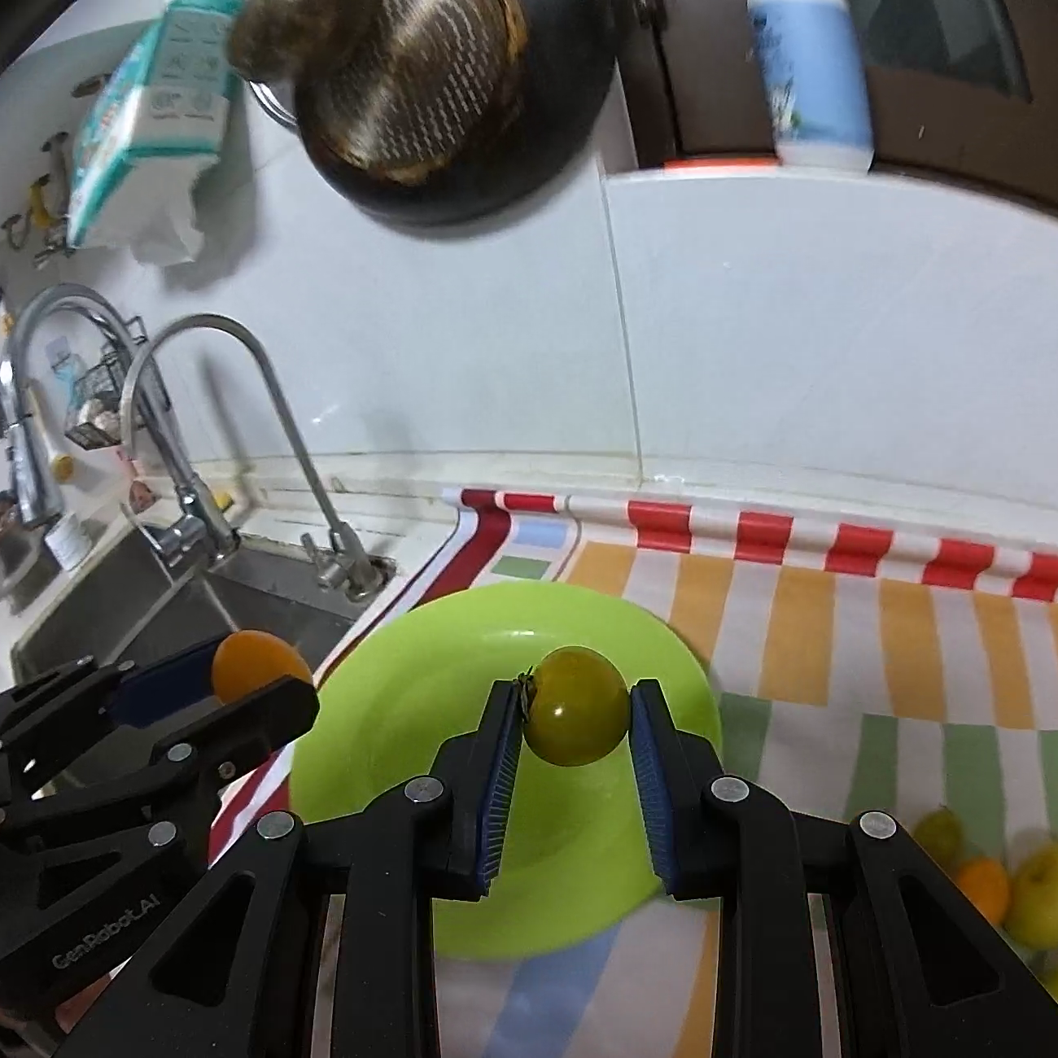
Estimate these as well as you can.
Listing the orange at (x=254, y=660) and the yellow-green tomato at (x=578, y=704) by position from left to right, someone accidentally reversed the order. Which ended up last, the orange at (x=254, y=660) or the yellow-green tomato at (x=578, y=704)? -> the orange
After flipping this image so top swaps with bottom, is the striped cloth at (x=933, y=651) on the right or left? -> right
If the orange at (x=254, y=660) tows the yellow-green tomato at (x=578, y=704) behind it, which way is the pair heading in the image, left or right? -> left
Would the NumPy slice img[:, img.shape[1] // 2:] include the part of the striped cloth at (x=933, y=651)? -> yes
